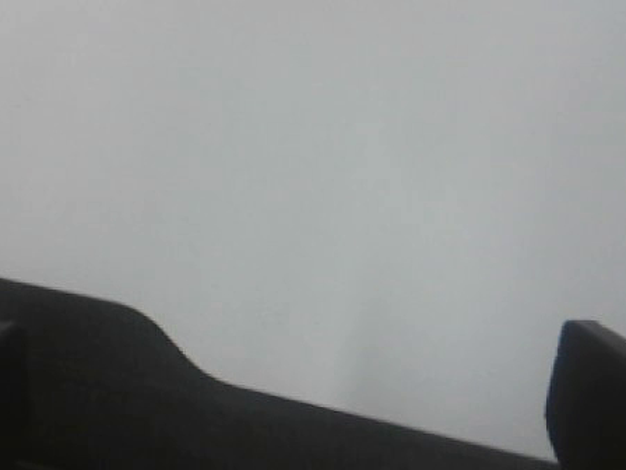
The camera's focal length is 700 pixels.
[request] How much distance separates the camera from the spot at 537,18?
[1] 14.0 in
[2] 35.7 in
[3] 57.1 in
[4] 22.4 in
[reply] [1] 14.0 in
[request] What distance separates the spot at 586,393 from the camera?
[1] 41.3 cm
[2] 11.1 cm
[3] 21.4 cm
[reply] [2] 11.1 cm
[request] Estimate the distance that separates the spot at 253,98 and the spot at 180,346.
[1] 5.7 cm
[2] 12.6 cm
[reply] [2] 12.6 cm
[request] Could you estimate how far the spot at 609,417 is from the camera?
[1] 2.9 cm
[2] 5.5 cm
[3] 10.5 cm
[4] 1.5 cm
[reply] [3] 10.5 cm
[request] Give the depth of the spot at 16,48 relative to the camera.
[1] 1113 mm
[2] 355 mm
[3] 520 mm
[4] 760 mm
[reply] [2] 355 mm
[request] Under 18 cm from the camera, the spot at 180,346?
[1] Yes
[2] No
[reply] [2] No
